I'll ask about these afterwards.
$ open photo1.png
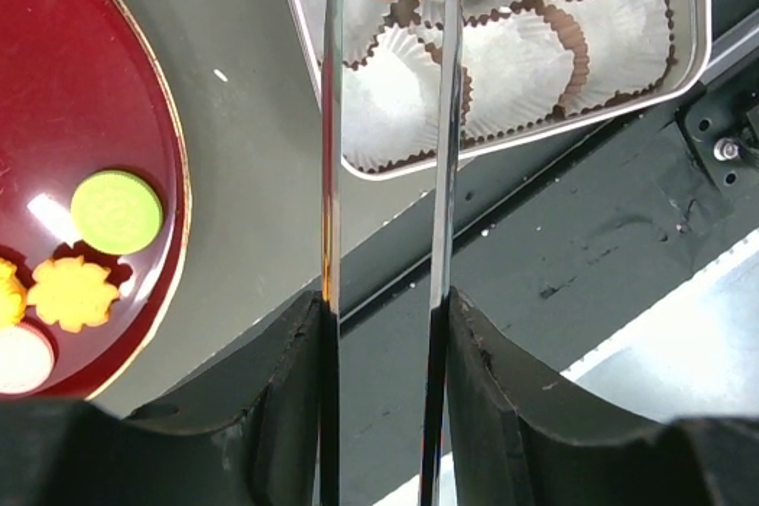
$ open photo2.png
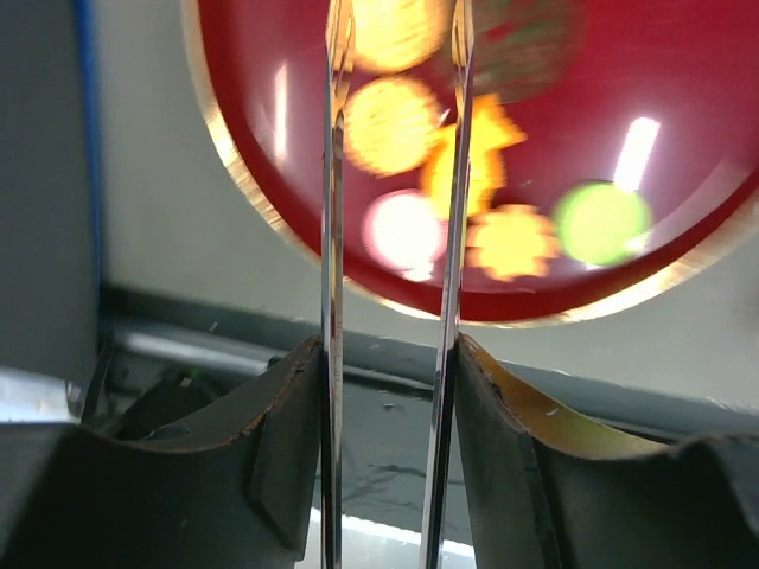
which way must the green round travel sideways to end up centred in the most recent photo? Left
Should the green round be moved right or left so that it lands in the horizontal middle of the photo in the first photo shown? Right
